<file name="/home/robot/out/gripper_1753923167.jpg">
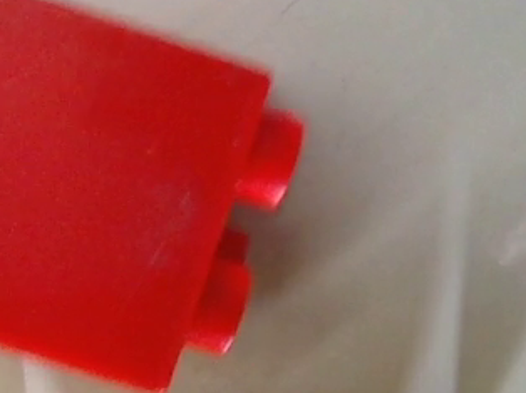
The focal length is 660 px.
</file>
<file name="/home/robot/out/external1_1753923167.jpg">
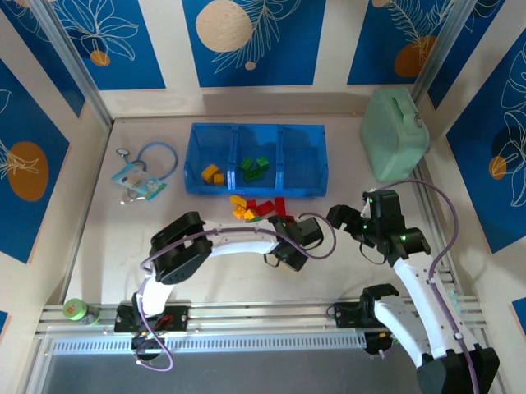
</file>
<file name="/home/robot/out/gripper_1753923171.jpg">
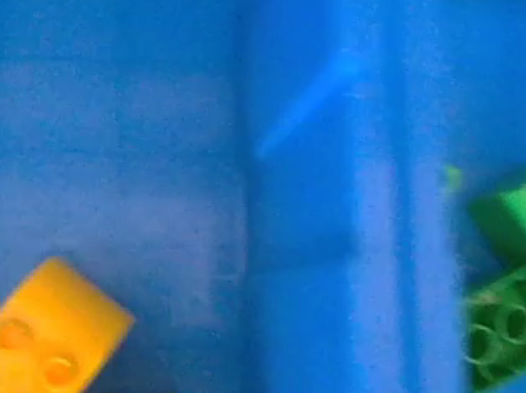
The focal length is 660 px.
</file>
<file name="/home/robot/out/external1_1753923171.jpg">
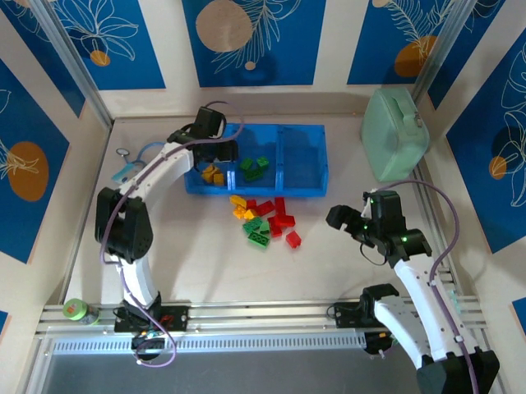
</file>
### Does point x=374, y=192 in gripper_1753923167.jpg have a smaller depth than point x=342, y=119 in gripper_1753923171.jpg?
yes

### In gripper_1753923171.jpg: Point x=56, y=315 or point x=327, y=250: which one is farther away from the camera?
point x=56, y=315

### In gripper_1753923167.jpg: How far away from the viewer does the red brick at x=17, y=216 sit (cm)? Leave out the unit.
5.6

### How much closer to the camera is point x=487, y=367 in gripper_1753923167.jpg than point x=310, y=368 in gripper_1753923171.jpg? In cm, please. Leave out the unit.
5.9

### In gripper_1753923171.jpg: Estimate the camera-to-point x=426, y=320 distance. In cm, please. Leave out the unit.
12.8

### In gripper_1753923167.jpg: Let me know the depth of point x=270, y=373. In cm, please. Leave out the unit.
9.2

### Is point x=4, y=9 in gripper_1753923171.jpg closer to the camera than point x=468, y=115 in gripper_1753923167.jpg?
no

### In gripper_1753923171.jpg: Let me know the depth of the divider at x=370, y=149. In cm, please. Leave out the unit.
13.0

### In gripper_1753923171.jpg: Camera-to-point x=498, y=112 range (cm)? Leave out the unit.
26.2

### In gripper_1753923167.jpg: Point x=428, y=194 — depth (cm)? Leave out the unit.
8.8

